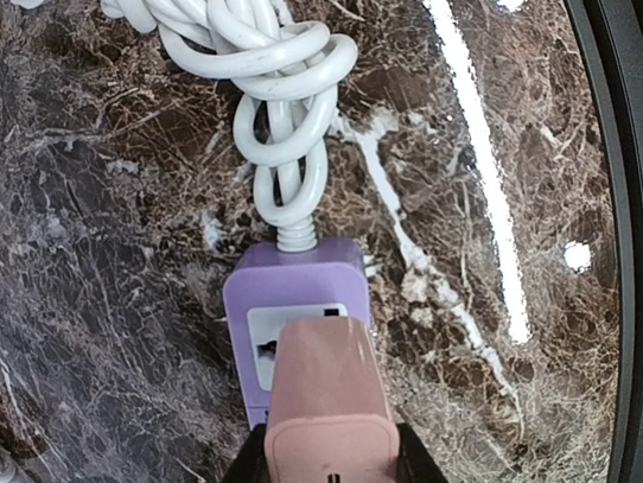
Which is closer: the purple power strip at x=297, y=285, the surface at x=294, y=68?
surface at x=294, y=68
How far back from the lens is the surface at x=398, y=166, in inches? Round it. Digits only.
6
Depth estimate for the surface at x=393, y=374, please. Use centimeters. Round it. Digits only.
17
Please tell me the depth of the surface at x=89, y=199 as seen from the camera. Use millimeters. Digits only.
159
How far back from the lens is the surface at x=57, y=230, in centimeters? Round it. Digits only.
16
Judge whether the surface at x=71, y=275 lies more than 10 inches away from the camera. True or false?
False.
